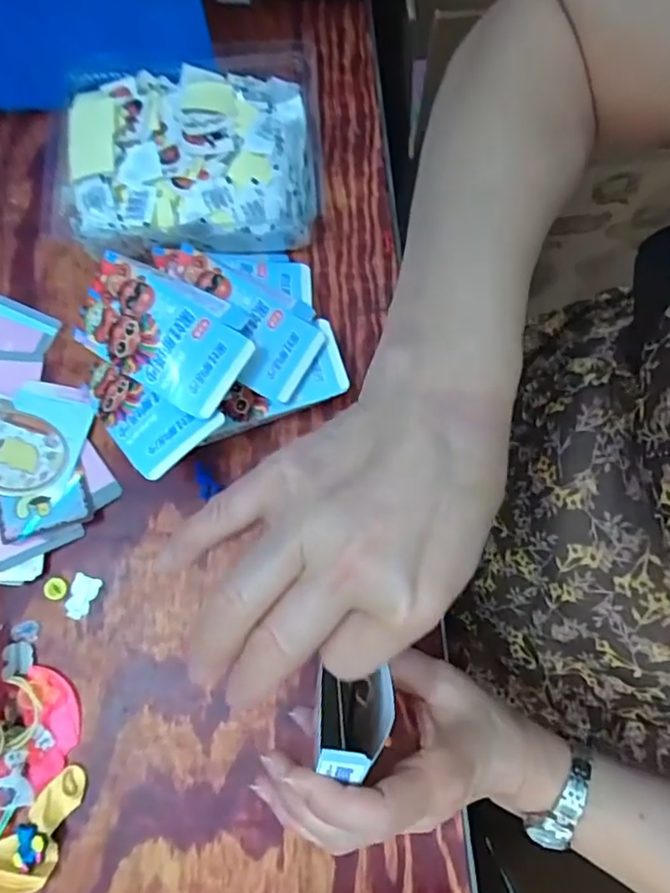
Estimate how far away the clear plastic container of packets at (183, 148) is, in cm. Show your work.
Opposite edges: (47, 155), (321, 155)
Actual size ~ 22.5 cm
Size in the image = 321 - 47 = 274 px
Focal length ~ 600 px
Distance from the camera = focal length * actual size / size in the image = 600 * 22.5 / 274 = 49.3 cm
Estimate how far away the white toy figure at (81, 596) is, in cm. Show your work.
Opposite edges: (90, 576), (69, 618)
Actual size ~ 3.4 cm
Size in the image = sqrt((90 - 69)**2 + (618 - 576)**2) = 47 px
Distance from the camera = focal length * actual size / size in the image = 600 * 3.4 / 47 = 43.4 cm
